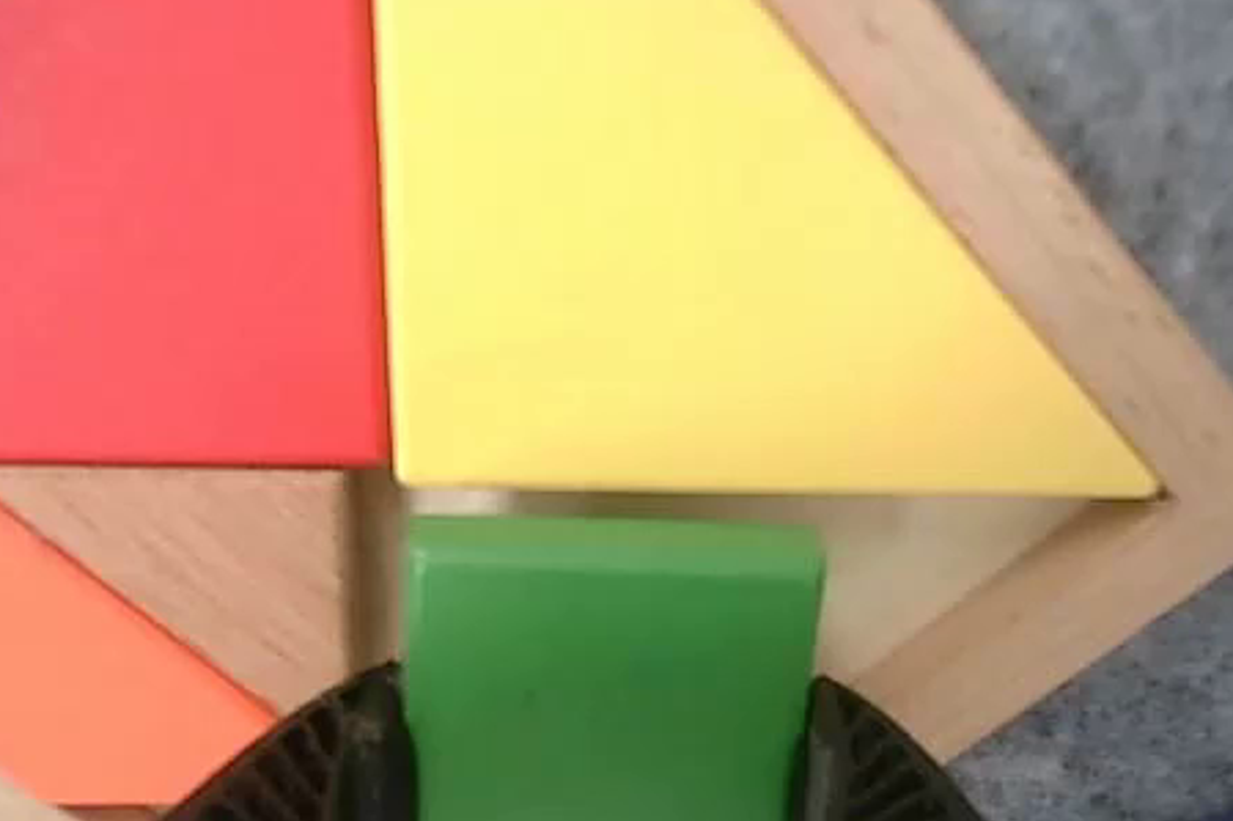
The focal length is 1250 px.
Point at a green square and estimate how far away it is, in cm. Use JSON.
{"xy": [605, 665], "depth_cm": 11.2}
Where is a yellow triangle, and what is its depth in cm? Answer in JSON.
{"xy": [671, 278], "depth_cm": 11.0}
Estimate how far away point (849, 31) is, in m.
0.104
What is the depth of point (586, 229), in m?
0.108
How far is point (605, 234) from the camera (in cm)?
10.8
